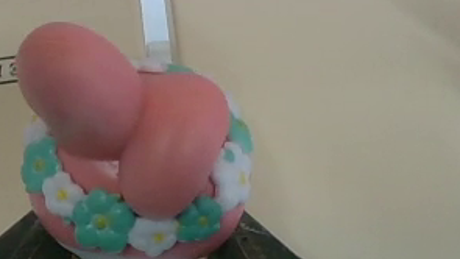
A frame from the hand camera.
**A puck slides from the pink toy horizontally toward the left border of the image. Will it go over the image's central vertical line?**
no

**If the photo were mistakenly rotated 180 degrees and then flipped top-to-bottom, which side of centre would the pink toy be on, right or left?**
right

